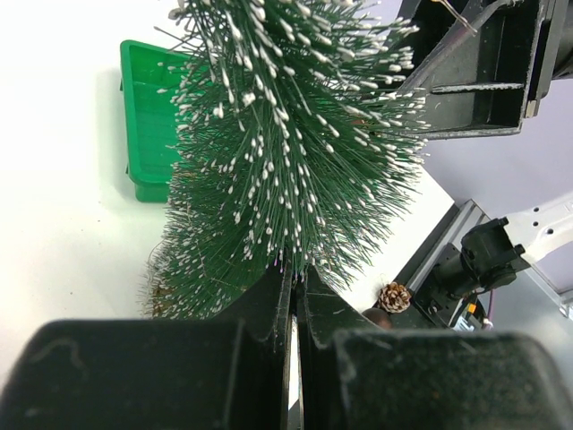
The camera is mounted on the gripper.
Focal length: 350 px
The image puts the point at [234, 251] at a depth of sixteen centimetres.
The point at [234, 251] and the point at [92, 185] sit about thirty-two centimetres from each other.
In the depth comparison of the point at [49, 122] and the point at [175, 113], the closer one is the point at [49, 122].
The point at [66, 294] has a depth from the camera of thirty-three centimetres.
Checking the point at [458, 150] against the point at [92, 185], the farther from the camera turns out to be the point at [458, 150].
